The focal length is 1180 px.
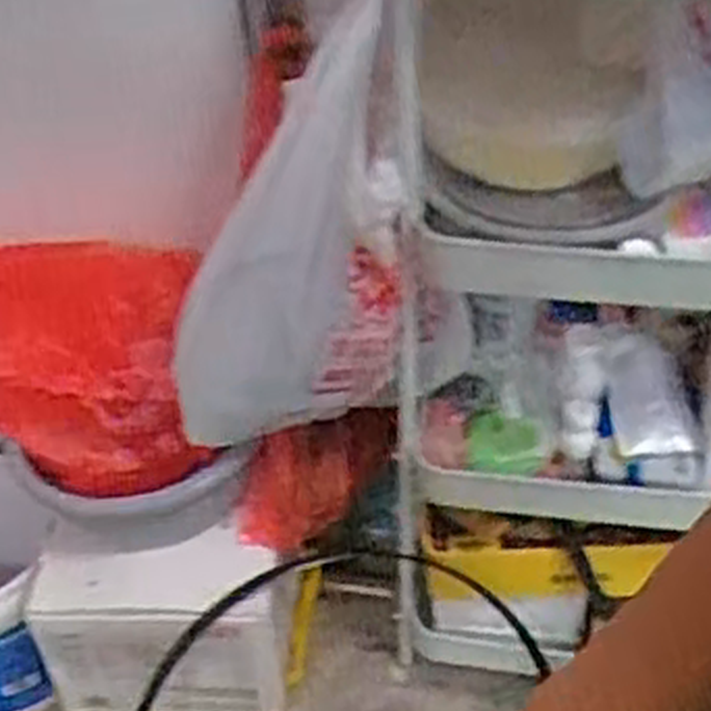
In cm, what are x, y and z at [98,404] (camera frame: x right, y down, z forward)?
(-28.6, 5.5, 130.9)

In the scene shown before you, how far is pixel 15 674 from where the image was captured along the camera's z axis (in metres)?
1.417

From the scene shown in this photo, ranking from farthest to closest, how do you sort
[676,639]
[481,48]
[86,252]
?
[86,252] → [481,48] → [676,639]

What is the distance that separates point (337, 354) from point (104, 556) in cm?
40.9

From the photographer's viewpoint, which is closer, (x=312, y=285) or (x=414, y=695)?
(x=312, y=285)

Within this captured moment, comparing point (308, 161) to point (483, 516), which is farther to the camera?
point (483, 516)

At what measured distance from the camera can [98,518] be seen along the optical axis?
3.991 feet

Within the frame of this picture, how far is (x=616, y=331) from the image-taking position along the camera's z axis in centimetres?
124.3

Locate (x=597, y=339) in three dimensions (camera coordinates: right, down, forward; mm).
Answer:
(253, -16, 1237)

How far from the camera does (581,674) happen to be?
0.469 m

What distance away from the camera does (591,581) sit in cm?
129.8

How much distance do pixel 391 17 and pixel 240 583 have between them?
0.627m

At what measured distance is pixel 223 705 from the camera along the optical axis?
135.0 cm

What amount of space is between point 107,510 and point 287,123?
1.475 ft

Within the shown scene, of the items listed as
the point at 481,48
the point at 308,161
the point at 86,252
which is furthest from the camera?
the point at 86,252

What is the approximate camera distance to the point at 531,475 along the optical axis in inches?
46.94

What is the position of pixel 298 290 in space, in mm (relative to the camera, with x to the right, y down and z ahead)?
(-50, -57, 1037)

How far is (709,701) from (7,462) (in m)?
1.189

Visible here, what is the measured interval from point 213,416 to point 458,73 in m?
0.401

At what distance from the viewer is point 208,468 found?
3.944 feet

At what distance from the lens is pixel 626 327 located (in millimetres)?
1248

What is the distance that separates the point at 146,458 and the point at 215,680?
267mm

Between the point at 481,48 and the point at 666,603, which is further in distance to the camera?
the point at 481,48
